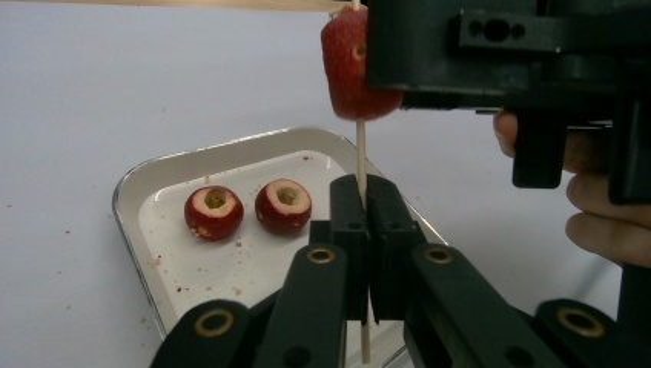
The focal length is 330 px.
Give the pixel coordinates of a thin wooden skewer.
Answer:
(361, 157)

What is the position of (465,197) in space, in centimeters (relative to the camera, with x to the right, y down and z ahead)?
(11.1, 1.0, 26.4)

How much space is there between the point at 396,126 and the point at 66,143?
0.817ft

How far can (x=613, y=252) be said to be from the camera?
0.112 m

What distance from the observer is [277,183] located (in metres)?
0.188

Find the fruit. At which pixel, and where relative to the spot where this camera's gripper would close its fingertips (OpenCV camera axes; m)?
(346, 69), offset (-0.004, -0.038, -0.025)

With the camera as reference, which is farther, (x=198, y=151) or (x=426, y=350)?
(x=198, y=151)

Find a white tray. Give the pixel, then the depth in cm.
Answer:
[126,190], 16.8 cm

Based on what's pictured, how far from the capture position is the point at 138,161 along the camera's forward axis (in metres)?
0.203

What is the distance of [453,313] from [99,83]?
28.2 cm

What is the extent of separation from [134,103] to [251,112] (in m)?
0.082

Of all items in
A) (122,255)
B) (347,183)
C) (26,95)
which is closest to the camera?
(347,183)

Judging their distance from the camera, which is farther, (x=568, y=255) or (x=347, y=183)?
(x=568, y=255)

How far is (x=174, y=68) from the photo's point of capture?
11.02 inches

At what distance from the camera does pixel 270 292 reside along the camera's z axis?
165 mm

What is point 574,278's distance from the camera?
232 mm

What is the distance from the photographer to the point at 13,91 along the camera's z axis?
216 millimetres

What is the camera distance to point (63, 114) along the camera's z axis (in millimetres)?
213

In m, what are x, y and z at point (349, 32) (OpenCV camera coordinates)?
(0.006, -0.040, 0.088)

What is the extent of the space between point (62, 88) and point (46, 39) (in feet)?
0.227
